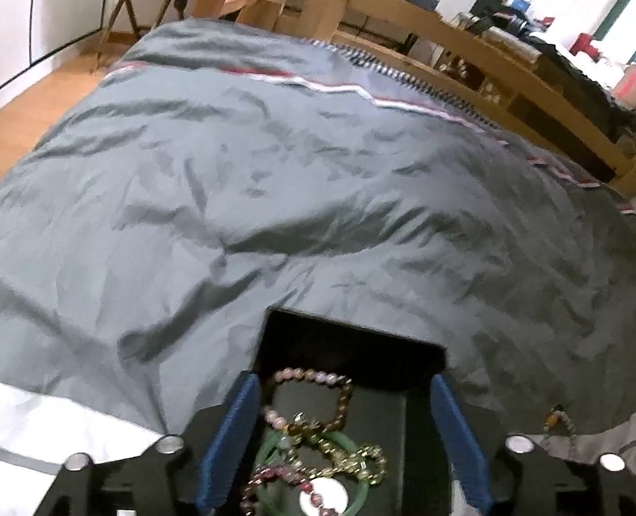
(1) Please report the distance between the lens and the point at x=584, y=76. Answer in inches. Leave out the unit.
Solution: 25.4
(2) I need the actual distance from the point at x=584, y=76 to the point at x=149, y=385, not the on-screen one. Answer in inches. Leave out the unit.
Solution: 45.9
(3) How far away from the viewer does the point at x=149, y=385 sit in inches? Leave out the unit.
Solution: 7.2
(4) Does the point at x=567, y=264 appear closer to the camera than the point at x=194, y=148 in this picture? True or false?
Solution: False.
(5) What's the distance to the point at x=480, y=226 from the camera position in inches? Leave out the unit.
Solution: 15.2
